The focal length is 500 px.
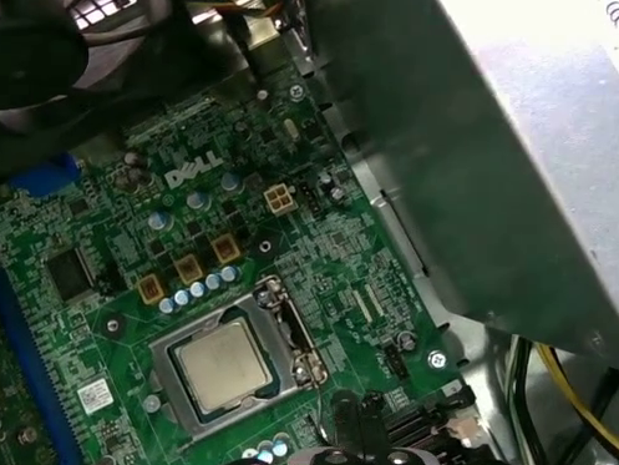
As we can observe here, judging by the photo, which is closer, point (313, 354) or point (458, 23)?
point (458, 23)

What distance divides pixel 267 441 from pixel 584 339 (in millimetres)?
155

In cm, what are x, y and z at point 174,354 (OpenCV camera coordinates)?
(-5.7, 5.1, 21.1)

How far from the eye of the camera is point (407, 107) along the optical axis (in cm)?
12.4

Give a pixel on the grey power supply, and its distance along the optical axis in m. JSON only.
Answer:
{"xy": [526, 127], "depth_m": 0.074}

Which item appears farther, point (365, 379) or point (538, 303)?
point (365, 379)

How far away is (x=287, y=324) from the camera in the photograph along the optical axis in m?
0.213

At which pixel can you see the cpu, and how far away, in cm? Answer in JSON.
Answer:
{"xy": [222, 364], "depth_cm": 20.8}

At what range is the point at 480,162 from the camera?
9.5cm

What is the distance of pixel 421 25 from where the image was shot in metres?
0.089

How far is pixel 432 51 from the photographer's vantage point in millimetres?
90

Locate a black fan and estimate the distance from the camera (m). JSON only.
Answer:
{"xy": [3, 39], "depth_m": 0.116}

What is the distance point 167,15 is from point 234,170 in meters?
0.086

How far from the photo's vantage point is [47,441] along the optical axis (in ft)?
0.663

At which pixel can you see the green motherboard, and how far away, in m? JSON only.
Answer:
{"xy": [116, 228], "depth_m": 0.223}

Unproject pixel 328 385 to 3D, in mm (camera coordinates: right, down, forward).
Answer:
(8, 65, 210)

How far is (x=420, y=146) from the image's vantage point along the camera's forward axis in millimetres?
131

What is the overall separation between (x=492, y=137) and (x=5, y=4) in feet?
0.369

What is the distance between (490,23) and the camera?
7.6cm

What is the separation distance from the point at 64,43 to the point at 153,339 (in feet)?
0.426

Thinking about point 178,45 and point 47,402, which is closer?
point 178,45
